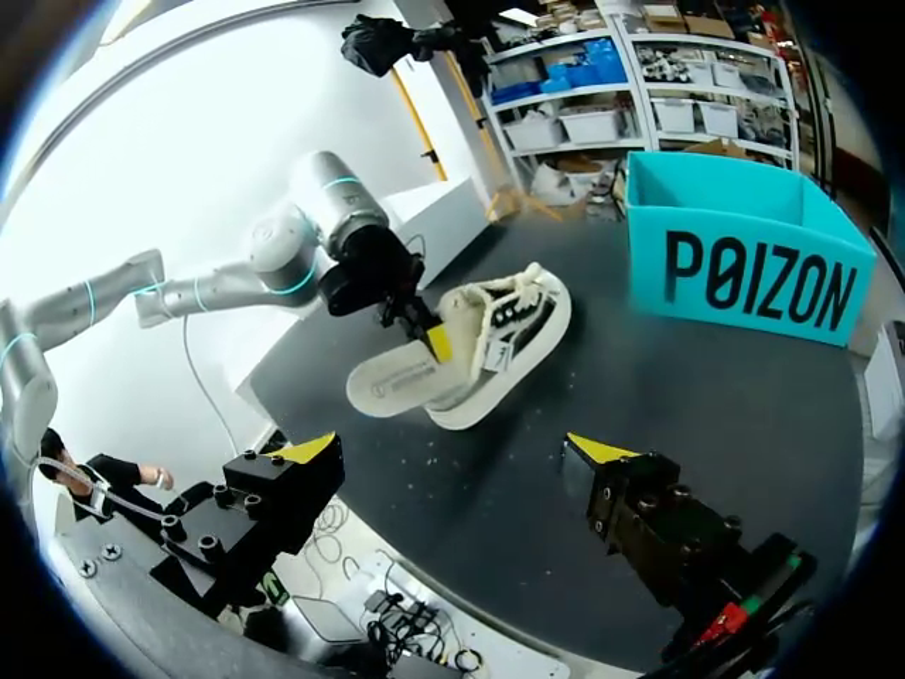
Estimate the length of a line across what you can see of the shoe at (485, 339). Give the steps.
True size ≈ 13.5 cm
Edge pixels: (443, 297), (523, 377)
Size in the image = √((523 - 443)² + (377 - 297)²) = 113 px
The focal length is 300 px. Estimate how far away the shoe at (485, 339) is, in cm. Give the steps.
Distance = focal length × true size / size in the image = 300 × 13.5 / 113 = 35.8 cm
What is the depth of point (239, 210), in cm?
118.7
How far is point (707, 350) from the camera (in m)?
0.26
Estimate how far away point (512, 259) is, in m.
0.57
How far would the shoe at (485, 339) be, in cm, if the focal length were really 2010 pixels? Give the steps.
Distance = focal length × true size / size in the image = 2010 × 13.5 / 113 = 240.1 cm
